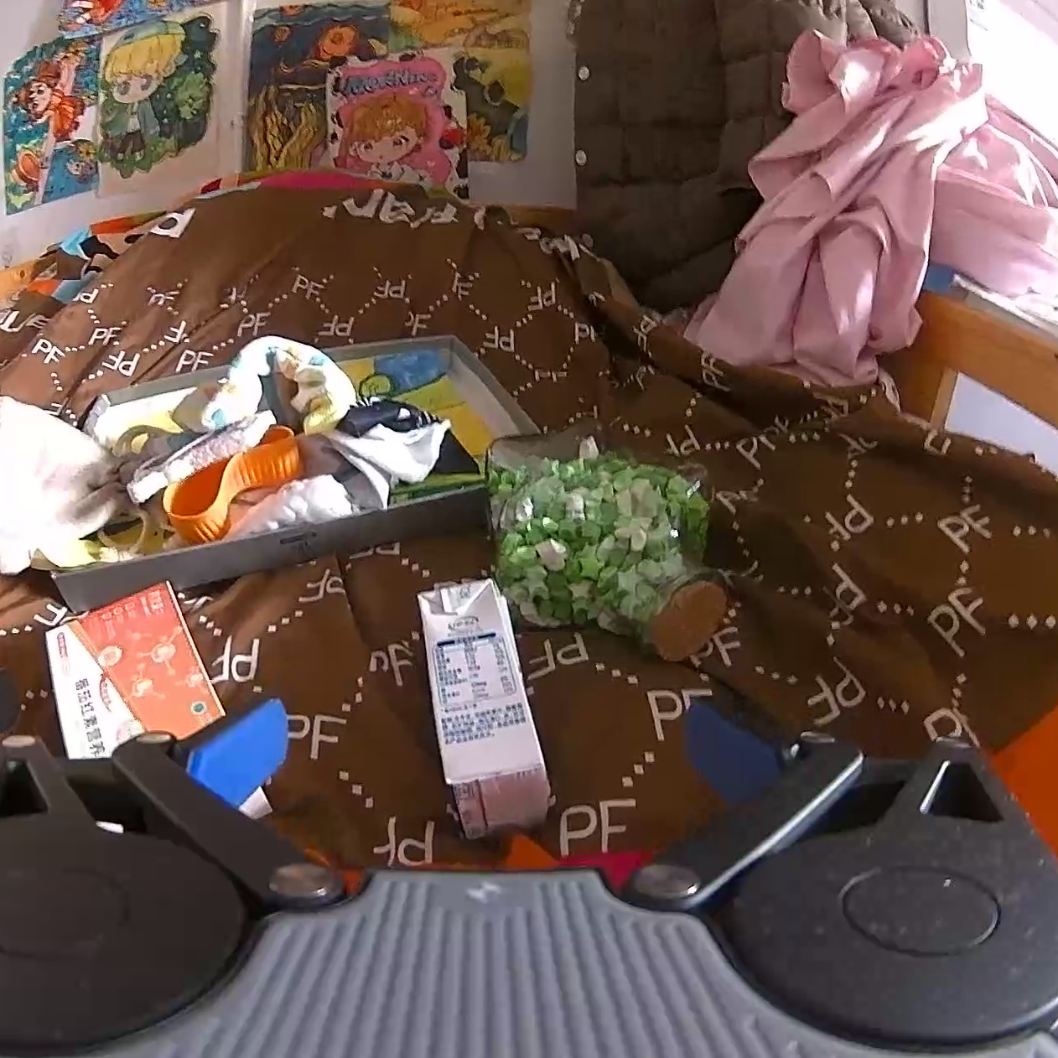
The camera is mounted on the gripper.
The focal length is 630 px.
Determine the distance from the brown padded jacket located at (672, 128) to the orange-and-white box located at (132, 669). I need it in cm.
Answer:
About 82.3 cm.
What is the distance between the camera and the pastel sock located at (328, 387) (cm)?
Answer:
About 38.0 cm.
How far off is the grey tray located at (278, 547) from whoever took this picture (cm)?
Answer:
About 37.5 cm.
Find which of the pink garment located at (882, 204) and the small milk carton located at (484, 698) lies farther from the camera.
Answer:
The pink garment.
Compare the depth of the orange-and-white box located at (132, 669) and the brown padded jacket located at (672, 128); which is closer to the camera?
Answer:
The orange-and-white box.
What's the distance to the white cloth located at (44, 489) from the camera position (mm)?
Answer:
About 343 mm.
